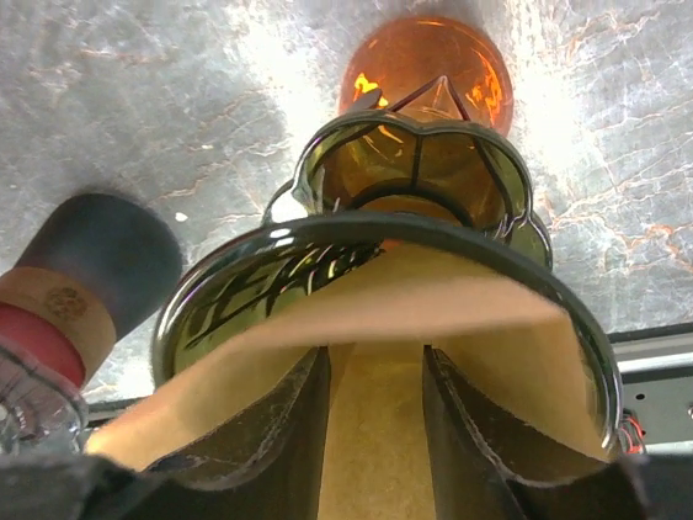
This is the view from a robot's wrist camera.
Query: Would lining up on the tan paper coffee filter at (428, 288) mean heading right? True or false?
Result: true
